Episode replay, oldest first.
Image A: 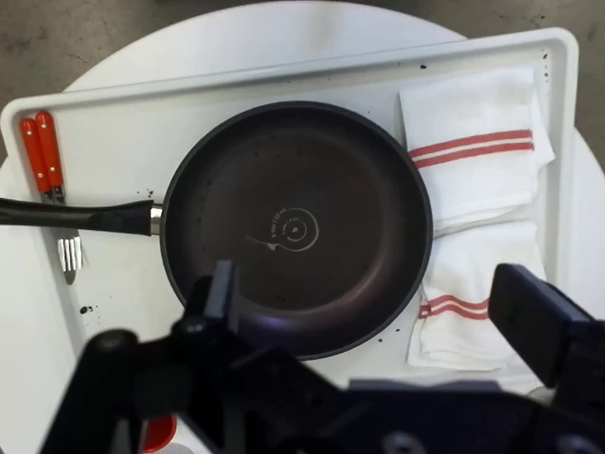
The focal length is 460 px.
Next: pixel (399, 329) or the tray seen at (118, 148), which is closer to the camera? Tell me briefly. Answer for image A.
The tray seen at (118, 148), I think.

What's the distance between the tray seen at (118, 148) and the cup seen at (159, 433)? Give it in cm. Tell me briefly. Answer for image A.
About 36.1cm, straight-line.

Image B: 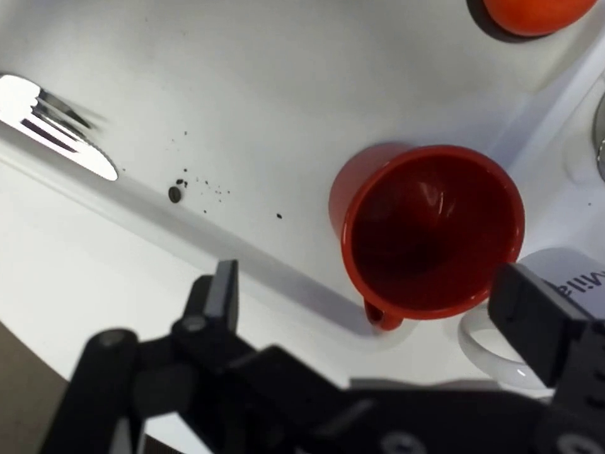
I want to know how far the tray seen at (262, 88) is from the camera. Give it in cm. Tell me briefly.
Depth: 28.4cm.

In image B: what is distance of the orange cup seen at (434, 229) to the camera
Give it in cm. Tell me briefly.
Looks like 30.9cm.

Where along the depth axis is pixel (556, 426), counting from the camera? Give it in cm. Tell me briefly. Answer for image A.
8.1cm, roughly.

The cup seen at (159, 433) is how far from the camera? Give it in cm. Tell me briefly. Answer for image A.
Estimated at 58.1cm.

